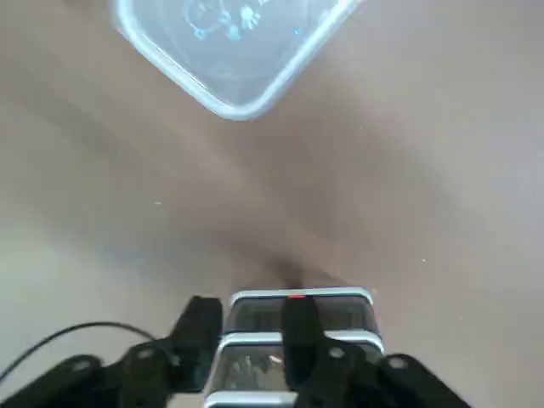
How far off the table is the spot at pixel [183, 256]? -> approximately 0.0 inches
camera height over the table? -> approximately 9.0 inches
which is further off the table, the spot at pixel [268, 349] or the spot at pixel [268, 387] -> the spot at pixel [268, 387]
